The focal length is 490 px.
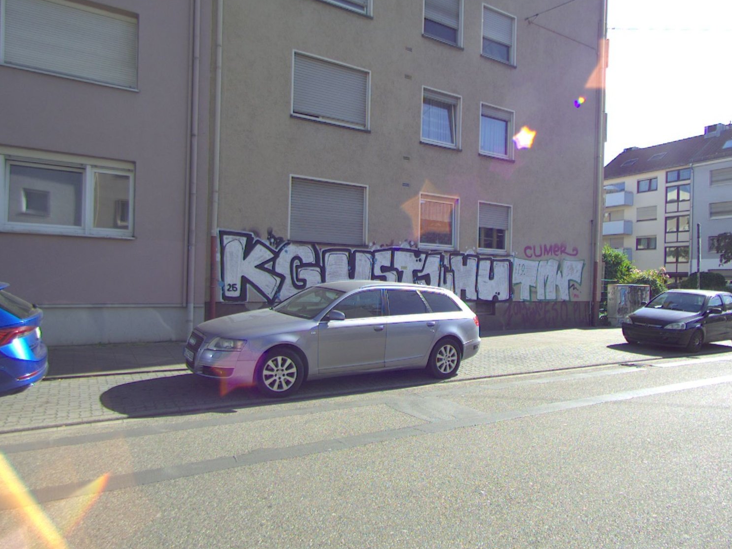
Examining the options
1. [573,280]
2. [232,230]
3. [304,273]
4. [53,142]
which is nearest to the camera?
[53,142]

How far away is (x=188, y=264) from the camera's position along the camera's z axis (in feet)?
32.1

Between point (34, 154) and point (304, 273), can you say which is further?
point (304, 273)

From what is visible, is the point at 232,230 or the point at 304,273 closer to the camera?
the point at 232,230

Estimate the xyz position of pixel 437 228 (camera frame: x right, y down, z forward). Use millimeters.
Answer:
(2150, -1344, 14699)

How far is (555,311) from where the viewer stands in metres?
15.9

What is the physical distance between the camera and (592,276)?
16.8 metres

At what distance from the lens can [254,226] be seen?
10.6 m

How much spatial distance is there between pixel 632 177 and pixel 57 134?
52.5m

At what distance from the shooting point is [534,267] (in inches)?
605

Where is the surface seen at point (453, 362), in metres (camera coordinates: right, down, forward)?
(1.42, 1.37, 7.91)

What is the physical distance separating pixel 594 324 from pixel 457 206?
257 inches

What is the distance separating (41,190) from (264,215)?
20.6ft

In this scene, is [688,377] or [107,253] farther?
[107,253]

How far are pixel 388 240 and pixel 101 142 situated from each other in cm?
670

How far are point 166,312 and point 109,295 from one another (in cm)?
109

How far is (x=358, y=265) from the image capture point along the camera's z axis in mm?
12041

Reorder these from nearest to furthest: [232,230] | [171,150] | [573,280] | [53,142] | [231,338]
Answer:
[231,338] < [53,142] < [171,150] < [232,230] < [573,280]

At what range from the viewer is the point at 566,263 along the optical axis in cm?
1624

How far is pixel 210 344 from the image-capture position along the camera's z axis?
6.25 meters

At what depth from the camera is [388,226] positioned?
12.5 meters

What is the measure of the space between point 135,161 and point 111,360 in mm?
3859

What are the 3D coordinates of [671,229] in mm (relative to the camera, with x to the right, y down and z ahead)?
(28708, -4063, 46242)
